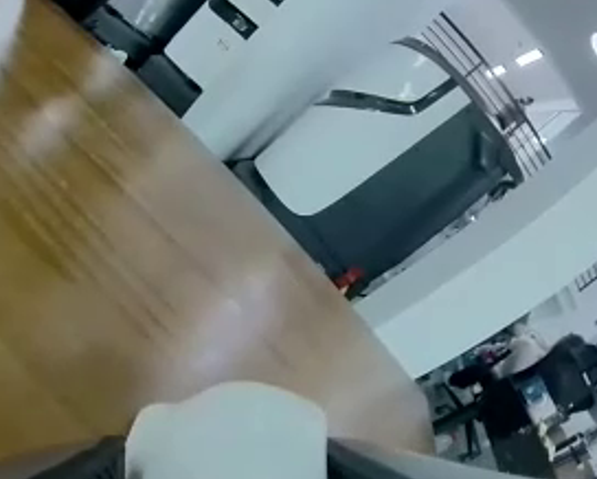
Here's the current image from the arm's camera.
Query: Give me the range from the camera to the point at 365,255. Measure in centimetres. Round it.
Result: Approx. 125 centimetres.
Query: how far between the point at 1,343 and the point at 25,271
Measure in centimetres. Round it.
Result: Approx. 4 centimetres.
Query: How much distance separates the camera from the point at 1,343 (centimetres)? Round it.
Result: Approx. 8 centimetres.
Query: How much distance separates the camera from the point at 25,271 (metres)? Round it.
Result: Approx. 0.11 metres.
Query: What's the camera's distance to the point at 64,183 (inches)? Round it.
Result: Approx. 7 inches.
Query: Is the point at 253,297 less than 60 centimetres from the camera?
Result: Yes.
